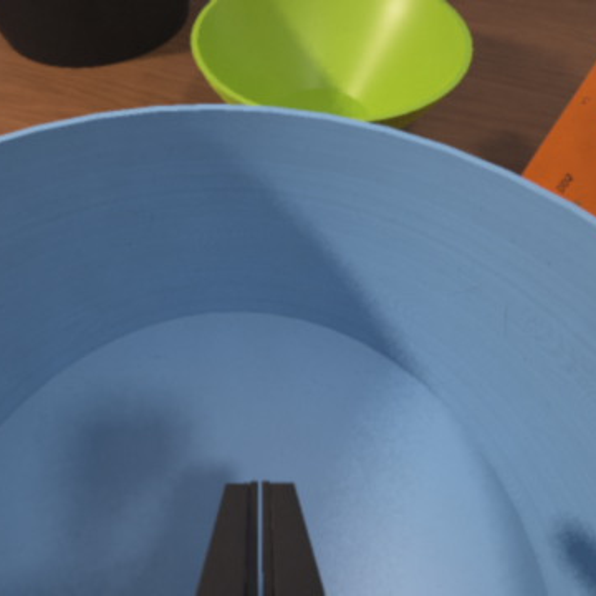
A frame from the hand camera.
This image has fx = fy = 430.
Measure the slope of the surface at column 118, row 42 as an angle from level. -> 78°.
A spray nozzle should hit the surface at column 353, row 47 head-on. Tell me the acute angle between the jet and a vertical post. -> 51°.
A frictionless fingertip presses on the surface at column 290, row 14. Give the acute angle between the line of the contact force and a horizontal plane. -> 35°.
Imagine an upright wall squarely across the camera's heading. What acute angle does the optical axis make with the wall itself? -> 30°.
